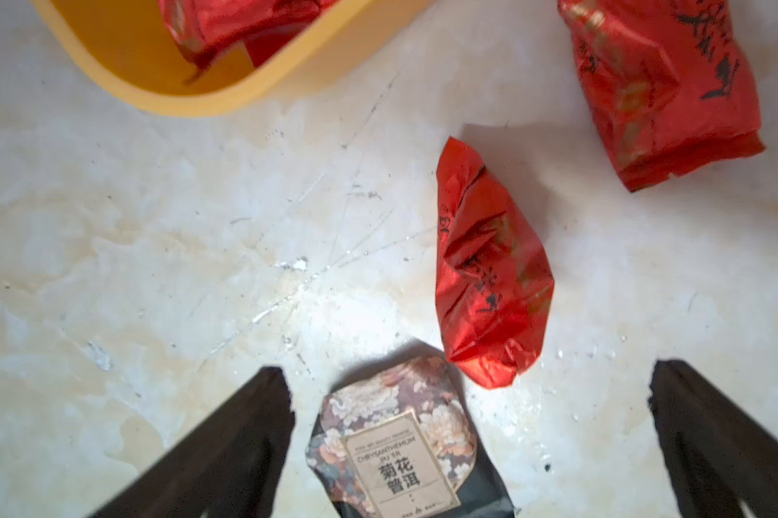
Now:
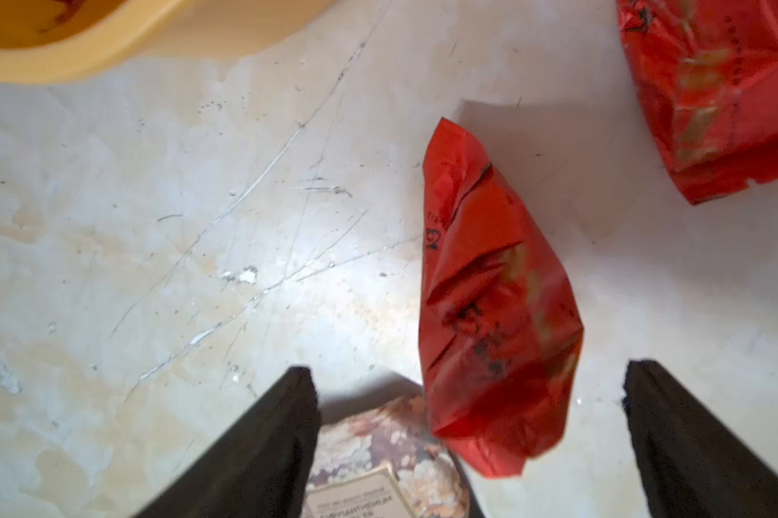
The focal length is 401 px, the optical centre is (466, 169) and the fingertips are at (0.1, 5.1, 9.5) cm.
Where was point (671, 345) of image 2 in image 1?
[629, 307]
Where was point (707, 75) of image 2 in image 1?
[633, 100]
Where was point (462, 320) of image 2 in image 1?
[467, 266]
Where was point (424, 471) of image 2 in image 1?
[440, 415]
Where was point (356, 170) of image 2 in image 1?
[385, 179]
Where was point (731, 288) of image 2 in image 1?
[671, 259]
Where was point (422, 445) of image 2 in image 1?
[438, 393]
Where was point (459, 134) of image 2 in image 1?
[462, 148]
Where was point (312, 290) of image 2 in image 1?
[351, 274]
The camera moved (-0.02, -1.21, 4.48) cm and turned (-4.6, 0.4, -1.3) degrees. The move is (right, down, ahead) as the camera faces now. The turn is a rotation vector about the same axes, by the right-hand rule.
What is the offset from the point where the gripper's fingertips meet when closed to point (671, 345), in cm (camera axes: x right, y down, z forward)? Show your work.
Match in image 1: (629, 307)
Lens distortion: small
Without the rotation = (629, 307) rotated by (4.6, -0.4, 1.3) degrees = (619, 275)
Shift in y = 275 - 345 = -70 px
Pixels from centre = 275 - 169 = 106 px
Depth = (focal length * move down - pixels from centre * move ahead) / shift = (401 * (-1.21) - 106 * 4.48) / (-70) = (-485.21 - 474.88) / (-70) = -960.09 / (-70) = 13.7 cm
Right of the camera: about 7.0 cm
Down from the camera: about 5.6 cm
From the fingertips = (right, down, depth) - fingertips = (7.0, 5.6, 13.7) - (0.1, 5.1, 9.5) = (6.9, 0.5, 4.2) cm
If I closed now, would that point be between the fingertips? no
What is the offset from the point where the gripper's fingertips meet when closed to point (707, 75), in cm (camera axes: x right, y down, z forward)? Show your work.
Match in image 1: (633, 100)
Lens distortion: small
Without the rotation = (633, 100) rotated by (4.6, -0.4, 1.3) degrees = (634, 70)
Shift in x = 634 - 707 = -73 px
Pixels from centre = 634 - 466 = 168 px
Depth = (focal length * move right - pixels from centre * move ahead) / shift = (401 * (-0.02) - 168 * 4.48) / (-73) = (-8.02 - 752.64) / (-73) = -760.66 / (-73) = 10.4 cm
Right of the camera = (x - centre x) * depth / focal length = (707 - 466) * 10.4 / 401 = 6.3 cm
Down from the camera = (y - centre y) * depth / focal length = (75 - 169) * 10.4 / 401 = -2.4 cm
From the fingertips = (right, down, depth) - fingertips = (6.3, -2.4, 10.4) - (0.1, 5.1, 9.5) = (6.2, -7.5, 0.9) cm
If I closed now, would that point be between the fingertips? no
